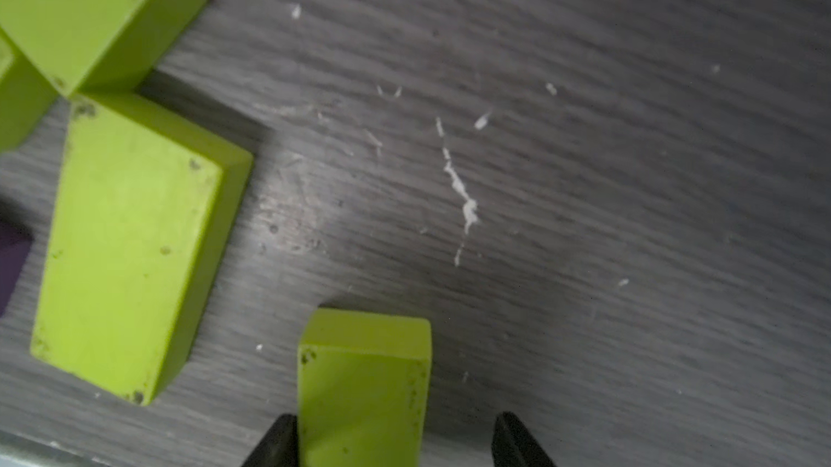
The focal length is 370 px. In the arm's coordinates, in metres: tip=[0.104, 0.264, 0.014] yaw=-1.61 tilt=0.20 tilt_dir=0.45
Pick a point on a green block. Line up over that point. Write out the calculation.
Green block: at (364, 372)
Where the gripper would land: (405, 431)
Error right in the image ≈ -0.008 m
Error up in the image ≈ 0.024 m
Image right, in the arm's axes = (cos(yaw), sin(yaw)) = (cos(-1.61), sin(-1.61)) = (-0.039, -0.999)
Image up, in the arm's axes = (-sin(yaw), cos(yaw)) = (0.999, -0.039)
Move = error right * image right + error up * image up = -0.008 * (-0.039, -0.999) + 0.024 * (0.999, -0.039) = (0.024, 0.007) m
Target = tip + move = (0.104, 0.264) + (0.024, 0.007) = (0.128, 0.271) m
Length of the move = sqrt(0.024^2 + 0.007^2) = 0.025 m
Lined up before moving (within 0.02 m)? 0.025 >= 0.02, so no
